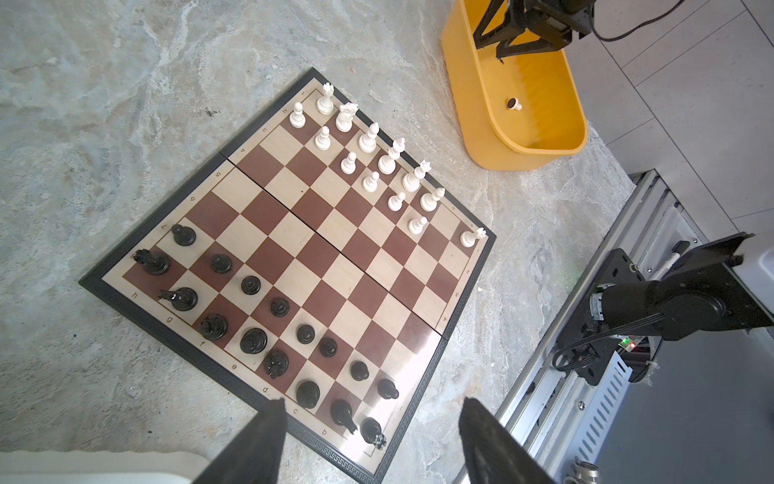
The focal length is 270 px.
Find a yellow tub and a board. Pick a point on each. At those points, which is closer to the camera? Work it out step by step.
Yellow tub: at (541, 86), depth ≈ 40.8 cm
Board: at (377, 284), depth ≈ 27.9 cm
Depths: 27.9 < 40.8
Answer: board
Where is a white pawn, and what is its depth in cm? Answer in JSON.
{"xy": [367, 142], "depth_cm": 29.9}
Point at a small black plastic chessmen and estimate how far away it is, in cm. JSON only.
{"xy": [154, 263], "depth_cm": 21.1}
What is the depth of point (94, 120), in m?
0.247
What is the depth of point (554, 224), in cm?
40.2
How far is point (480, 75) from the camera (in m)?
0.322
